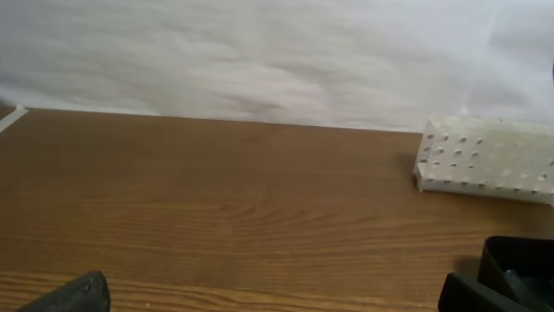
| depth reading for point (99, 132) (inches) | 23 |
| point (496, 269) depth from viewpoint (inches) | 12 |
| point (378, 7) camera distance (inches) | 21 |
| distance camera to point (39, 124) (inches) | 23 |
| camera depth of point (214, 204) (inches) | 16 |
